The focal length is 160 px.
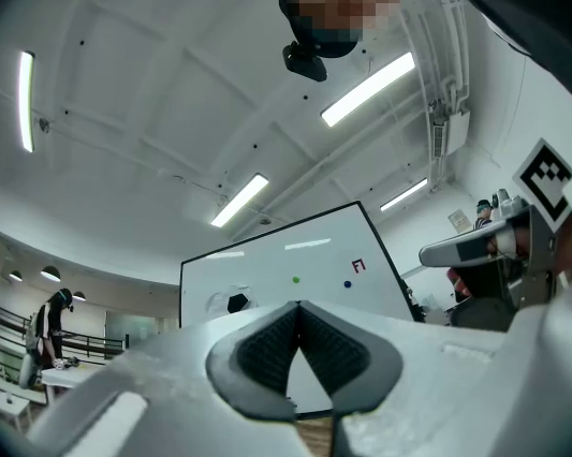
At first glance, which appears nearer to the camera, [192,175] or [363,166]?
[192,175]

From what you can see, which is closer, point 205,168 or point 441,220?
point 205,168

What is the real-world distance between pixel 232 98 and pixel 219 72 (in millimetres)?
389

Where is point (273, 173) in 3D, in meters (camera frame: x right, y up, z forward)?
(-0.247, 1.038, 2.921)

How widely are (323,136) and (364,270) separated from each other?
2460 mm

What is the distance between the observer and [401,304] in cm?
54.6

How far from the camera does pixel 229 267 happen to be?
0.887m

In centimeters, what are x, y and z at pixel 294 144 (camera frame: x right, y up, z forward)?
(13.7, 140.9, 248.8)

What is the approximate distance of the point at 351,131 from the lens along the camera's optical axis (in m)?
2.318

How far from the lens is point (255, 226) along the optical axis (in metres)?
3.673

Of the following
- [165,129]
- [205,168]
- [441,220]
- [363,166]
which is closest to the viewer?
[165,129]

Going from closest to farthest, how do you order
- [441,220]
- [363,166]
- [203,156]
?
1. [203,156]
2. [363,166]
3. [441,220]

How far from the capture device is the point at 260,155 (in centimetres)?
256.9

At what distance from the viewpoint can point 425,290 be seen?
2852 millimetres

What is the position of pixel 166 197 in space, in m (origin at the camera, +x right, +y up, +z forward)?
(-2.380, 0.576, 2.792)

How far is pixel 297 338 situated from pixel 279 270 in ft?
2.286

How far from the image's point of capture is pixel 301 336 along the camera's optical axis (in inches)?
4.12

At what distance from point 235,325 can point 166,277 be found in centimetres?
386.1

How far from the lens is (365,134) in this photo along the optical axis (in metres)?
2.236

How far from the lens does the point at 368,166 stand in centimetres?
296.3

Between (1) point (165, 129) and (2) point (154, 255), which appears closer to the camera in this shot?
(1) point (165, 129)

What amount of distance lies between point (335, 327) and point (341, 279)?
0.666 metres

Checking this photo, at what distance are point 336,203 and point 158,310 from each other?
536.5 centimetres
